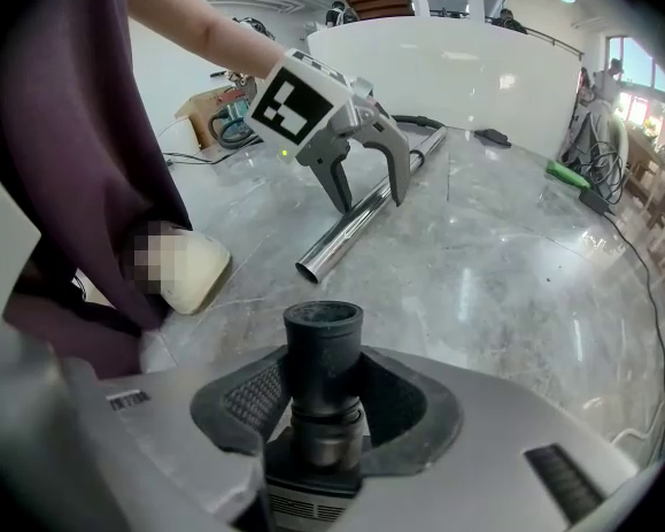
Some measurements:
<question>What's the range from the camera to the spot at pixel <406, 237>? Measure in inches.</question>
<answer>Close to 8.7 inches.</answer>
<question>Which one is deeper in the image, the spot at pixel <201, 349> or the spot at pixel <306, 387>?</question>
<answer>Looks like the spot at pixel <201, 349>.</answer>
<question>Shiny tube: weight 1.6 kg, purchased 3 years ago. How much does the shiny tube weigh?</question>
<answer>1.6 kg</answer>
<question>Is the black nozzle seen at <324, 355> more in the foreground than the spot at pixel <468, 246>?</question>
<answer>yes</answer>
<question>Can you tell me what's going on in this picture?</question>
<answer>A person wearing a gripper device on their arm is reaching for a shiny tube on a glossy grey floor, with cables and equipment in the background.</answer>
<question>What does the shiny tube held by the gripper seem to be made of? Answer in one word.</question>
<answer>Metal</answer>
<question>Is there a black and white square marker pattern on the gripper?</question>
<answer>Yes, there is a black and white marker on its white casing.</answer>
